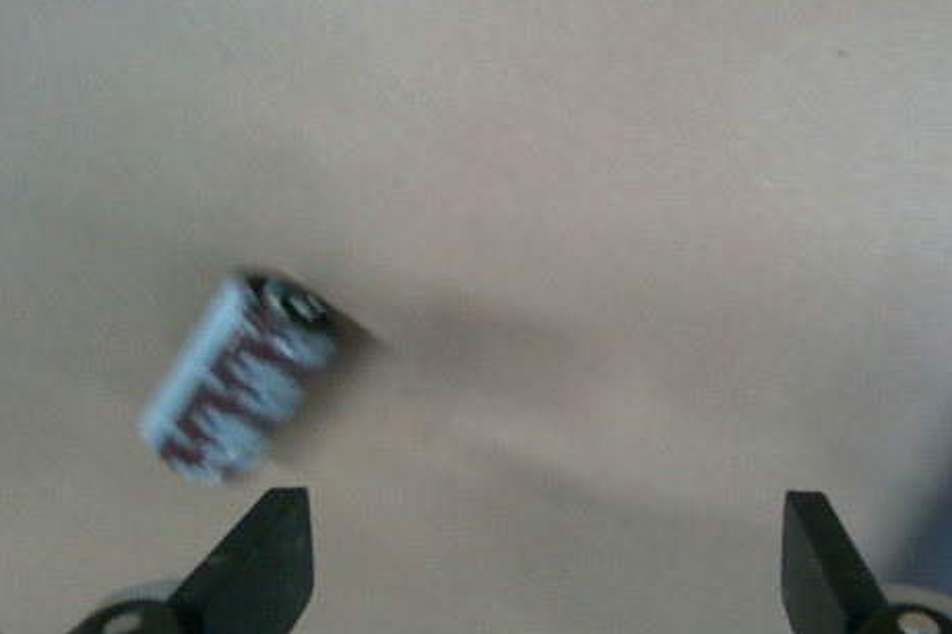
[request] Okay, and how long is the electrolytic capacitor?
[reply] 5 centimeters.
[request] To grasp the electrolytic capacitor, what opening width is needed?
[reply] My estimate is 3 centimeters.
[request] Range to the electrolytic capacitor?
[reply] It's 19 centimeters away.
